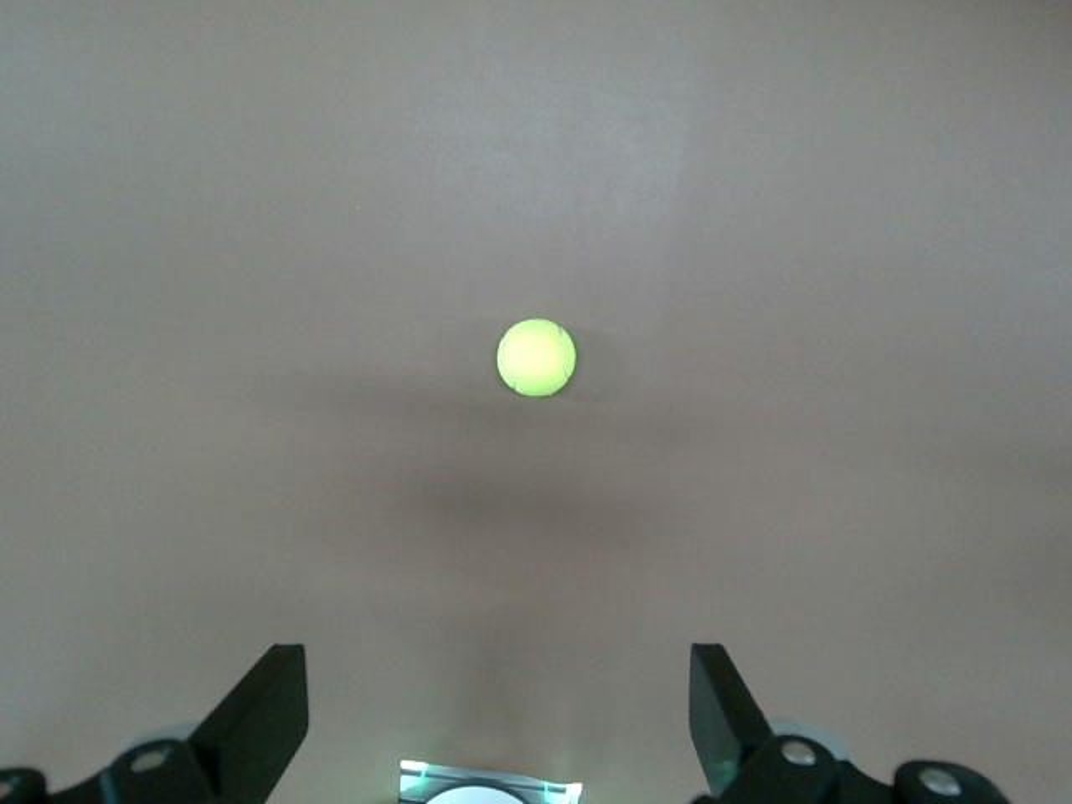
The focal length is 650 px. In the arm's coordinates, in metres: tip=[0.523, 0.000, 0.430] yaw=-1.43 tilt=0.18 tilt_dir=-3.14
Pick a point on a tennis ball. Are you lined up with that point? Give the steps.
Tennis ball: at (538, 355)
Where the gripper would land: (539, 365)
Offset right in the image: about -0.001 m
Offset up in the image: about 0.008 m
Image right, in the arm's axes = (cos(yaw), sin(yaw)) = (cos(-1.43), sin(-1.43)) = (0.140, -0.990)
Image up, in the arm's axes = (-sin(yaw), cos(yaw)) = (0.990, 0.140)
Move = offset right * image right + offset up * image up = -0.001 * (0.140, -0.990) + 0.008 * (0.990, 0.140) = (0.008, 0.002) m
New position = tip + move = (0.523, 0.000) + (0.008, 0.002) = (0.531, 0.002) m
Distance to move = sqrt(0.008^2 + 0.002^2) = 0.008 m
Lined up (within 0.02 m)? 0.008 < 0.02, so yes
